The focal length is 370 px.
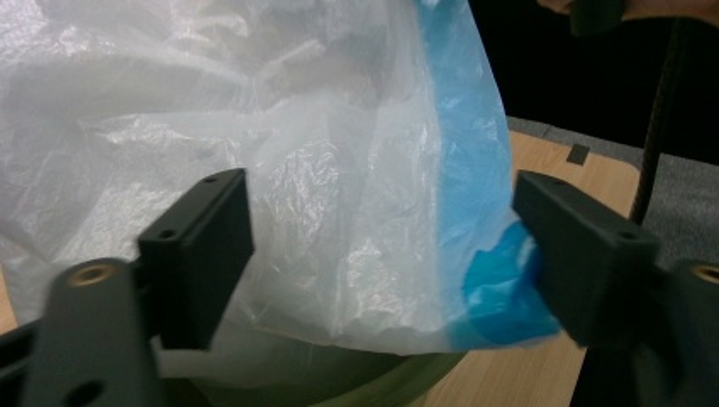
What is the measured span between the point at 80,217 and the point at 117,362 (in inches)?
3.36

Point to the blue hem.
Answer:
(496, 297)

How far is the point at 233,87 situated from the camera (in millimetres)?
143

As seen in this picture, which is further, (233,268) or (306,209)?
(306,209)

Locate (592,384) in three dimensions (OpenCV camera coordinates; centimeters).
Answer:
(19.0, 14.7, 29.7)

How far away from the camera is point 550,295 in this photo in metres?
0.087

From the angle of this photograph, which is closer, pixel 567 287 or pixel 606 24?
pixel 567 287

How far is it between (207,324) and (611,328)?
8.4cm

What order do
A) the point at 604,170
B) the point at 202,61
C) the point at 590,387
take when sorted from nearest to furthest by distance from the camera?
the point at 202,61, the point at 590,387, the point at 604,170

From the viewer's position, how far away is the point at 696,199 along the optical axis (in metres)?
1.341

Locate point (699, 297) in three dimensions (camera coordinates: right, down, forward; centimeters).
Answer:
(5.6, 1.5, 6.0)

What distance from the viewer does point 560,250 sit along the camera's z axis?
8.4 cm

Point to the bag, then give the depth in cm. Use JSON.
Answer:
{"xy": [338, 170], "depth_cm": 12.4}

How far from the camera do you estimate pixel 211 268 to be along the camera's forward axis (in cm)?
8.0

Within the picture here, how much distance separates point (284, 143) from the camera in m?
0.130

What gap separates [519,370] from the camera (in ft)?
0.987

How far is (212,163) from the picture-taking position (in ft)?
0.413

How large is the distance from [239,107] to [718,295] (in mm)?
141

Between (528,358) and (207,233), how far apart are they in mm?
313
